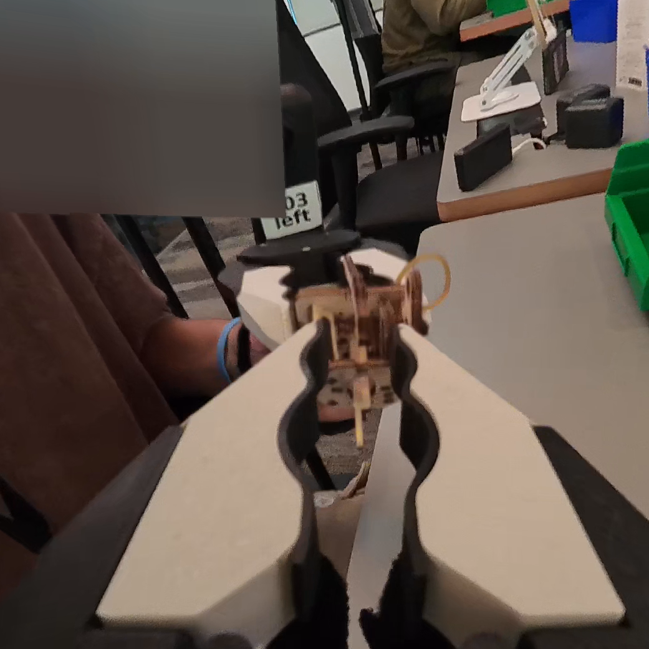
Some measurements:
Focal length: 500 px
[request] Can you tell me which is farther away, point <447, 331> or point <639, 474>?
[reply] point <447, 331>
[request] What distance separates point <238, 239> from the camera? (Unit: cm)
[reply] 318.9
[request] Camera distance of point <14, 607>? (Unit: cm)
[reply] 6.4
